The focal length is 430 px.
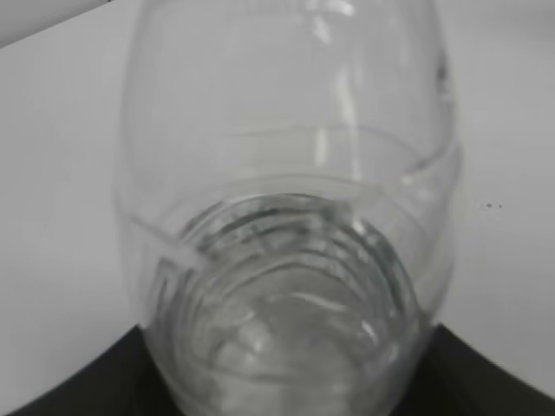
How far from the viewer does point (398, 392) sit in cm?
10.2

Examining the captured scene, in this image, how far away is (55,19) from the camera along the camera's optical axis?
0.429 metres

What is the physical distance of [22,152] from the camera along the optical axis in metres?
0.271

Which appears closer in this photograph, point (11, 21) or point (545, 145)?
point (545, 145)

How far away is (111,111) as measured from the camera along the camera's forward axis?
0.996ft

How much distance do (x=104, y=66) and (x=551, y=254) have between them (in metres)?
0.335

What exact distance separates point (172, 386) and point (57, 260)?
13.6 centimetres

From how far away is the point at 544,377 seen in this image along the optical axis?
0.520 feet

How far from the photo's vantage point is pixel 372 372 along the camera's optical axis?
16.2cm

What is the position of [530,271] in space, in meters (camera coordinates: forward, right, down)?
(0.193, 0.113, 0.035)

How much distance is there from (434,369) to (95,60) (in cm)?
36.2

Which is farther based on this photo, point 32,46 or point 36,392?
point 32,46

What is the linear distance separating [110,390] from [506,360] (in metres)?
0.149

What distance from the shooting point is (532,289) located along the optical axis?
187mm

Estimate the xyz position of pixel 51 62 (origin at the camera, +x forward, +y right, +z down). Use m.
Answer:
(0.358, -0.188, -0.109)

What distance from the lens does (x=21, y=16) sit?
1.351ft

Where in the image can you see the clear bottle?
(290, 225)

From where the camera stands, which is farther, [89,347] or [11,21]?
[11,21]
